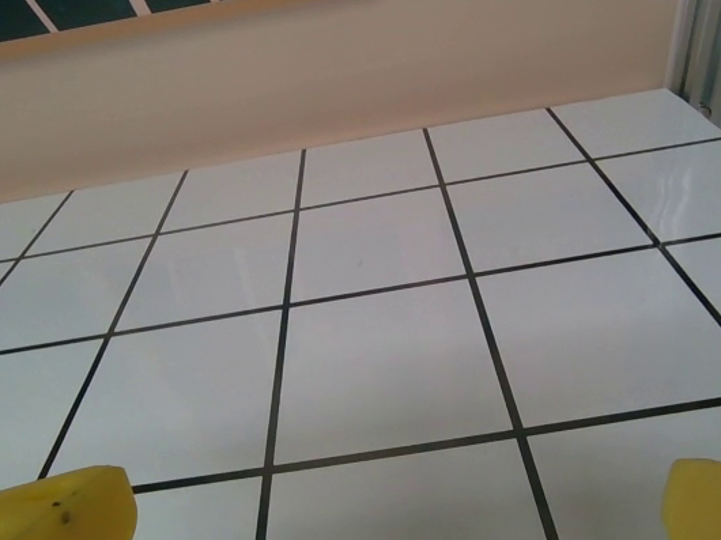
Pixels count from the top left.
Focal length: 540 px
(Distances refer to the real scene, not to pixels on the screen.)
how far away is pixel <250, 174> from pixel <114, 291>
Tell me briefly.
Straight-line distance, pixel <114, 291> to pixel <250, 174>: 145 mm.
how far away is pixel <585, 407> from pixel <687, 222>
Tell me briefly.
Straight-line distance, pixel <687, 222> to pixel <585, 407>: 145 mm.
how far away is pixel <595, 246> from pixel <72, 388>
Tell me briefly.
Straight-line distance, pixel <72, 388> to pixel <595, 246>: 278 mm.
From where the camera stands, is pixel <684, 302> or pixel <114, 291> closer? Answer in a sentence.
The nearer to the camera, of pixel <684, 302> and pixel <114, 291>, is pixel <684, 302>.
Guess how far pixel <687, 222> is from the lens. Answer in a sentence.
The camera's distance to pixel <687, 222> comes out to 286 mm.
